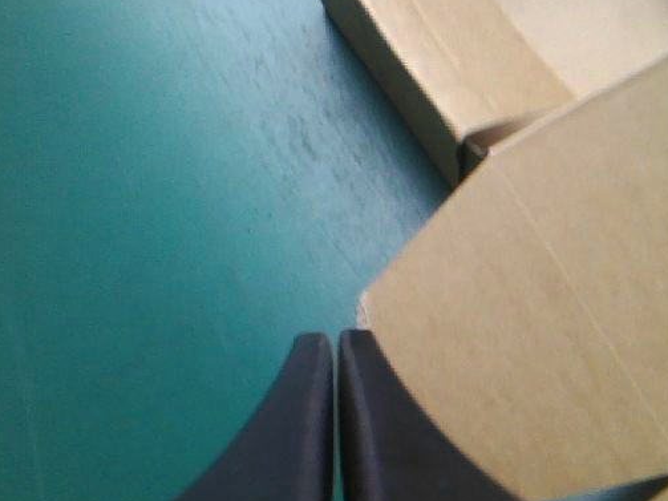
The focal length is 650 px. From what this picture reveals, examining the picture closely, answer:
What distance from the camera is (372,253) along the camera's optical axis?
39.9 cm

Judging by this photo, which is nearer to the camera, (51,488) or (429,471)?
(429,471)

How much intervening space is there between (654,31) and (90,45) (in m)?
0.38

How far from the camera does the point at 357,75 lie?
0.43 meters

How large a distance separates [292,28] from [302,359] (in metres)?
0.38

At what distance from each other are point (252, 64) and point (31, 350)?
23.2cm

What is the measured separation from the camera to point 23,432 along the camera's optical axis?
401 millimetres

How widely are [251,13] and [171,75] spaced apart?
70 millimetres

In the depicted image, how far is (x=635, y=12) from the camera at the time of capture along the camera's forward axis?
410 mm

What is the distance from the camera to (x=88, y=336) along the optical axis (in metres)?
0.41

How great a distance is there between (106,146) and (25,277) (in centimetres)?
9.9

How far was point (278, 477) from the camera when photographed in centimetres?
7.4

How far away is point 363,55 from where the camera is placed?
0.42m

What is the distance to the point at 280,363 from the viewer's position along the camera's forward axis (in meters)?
0.39

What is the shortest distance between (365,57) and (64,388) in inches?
10.81

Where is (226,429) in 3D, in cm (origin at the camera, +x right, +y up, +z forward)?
(-6.2, -10.3, 38.5)

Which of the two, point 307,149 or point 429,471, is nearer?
point 429,471

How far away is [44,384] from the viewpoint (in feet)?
1.33

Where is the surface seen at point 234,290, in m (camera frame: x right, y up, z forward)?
(-0.061, -0.024, 0.405)

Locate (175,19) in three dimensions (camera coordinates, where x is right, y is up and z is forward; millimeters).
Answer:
(-113, 165, 459)

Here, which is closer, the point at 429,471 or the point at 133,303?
the point at 429,471
